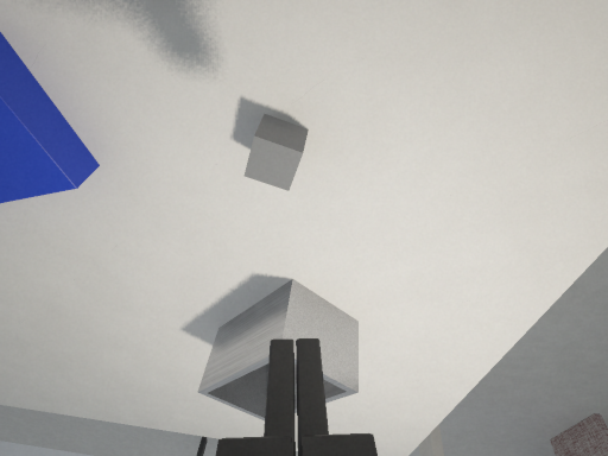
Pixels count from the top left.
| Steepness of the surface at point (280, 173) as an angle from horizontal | 0° |
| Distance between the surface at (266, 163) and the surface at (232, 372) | 21 cm |
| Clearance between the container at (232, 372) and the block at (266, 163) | 13 cm |
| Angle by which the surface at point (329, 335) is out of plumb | 0° |
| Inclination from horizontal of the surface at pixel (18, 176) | 0° |
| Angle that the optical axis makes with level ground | 47° |
